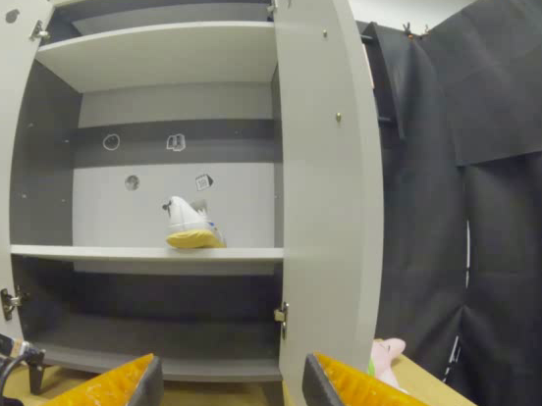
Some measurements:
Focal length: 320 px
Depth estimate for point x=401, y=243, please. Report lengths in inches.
38.9 in or so.
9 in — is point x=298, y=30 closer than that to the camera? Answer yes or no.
no
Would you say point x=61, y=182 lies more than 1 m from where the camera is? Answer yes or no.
no
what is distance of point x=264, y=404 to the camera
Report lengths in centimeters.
Estimated at 47.1 cm.
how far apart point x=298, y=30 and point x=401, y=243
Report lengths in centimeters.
They're about 85.5 cm apart.
